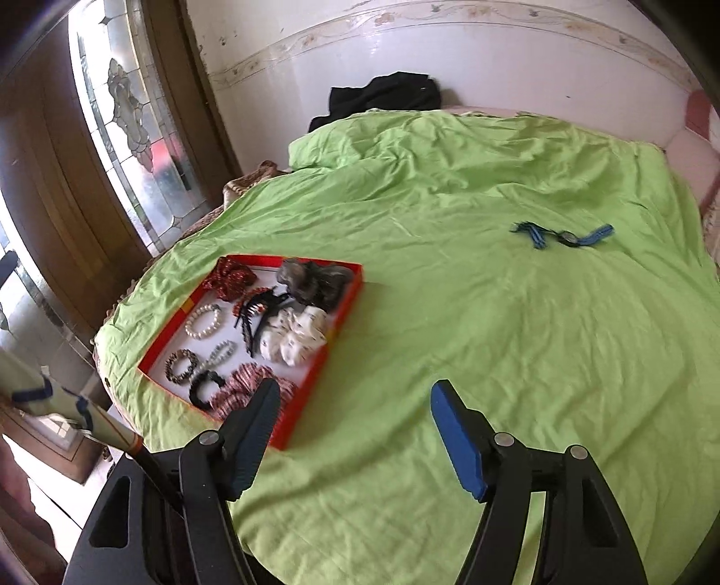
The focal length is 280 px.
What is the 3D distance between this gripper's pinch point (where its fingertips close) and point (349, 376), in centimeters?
17.0

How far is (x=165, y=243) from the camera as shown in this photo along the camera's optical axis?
0.94m

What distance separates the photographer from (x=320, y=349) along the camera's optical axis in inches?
11.65

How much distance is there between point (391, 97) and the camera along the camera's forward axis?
1.976ft

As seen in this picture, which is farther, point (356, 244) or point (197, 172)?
point (197, 172)

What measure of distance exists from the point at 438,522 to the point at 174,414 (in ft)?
1.04

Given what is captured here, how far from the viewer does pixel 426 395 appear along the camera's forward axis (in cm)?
26.2

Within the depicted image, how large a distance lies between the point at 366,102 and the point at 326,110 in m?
0.31

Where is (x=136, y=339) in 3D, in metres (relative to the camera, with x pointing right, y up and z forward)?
(-0.404, -0.053, 0.392)

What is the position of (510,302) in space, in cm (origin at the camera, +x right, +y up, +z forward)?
(20.2, 1.0, 31.9)

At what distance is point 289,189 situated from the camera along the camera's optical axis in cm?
64.0

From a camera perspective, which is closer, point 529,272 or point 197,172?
point 529,272

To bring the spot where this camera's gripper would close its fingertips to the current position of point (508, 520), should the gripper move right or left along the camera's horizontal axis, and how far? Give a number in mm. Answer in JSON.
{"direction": "right", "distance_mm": 34}

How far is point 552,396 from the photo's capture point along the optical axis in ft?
0.74

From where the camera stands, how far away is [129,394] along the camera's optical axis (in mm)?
317

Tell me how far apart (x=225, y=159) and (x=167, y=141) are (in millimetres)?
328

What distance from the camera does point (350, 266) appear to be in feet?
1.29

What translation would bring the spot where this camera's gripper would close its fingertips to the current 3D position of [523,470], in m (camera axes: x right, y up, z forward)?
(0.046, -0.008, -0.073)

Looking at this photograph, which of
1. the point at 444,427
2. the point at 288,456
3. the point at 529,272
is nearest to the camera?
the point at 444,427

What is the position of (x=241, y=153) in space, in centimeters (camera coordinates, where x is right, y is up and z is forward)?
(-55.6, 76.9, 111.0)

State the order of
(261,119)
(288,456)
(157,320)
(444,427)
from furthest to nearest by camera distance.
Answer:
1. (261,119)
2. (157,320)
3. (288,456)
4. (444,427)

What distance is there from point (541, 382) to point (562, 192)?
418mm

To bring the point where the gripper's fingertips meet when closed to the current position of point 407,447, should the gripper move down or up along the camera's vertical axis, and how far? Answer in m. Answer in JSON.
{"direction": "down", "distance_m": 0.088}

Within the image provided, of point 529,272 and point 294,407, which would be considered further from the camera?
point 529,272

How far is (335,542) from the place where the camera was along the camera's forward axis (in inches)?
6.83

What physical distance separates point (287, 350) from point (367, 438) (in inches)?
4.91

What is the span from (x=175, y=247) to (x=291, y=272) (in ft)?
1.54
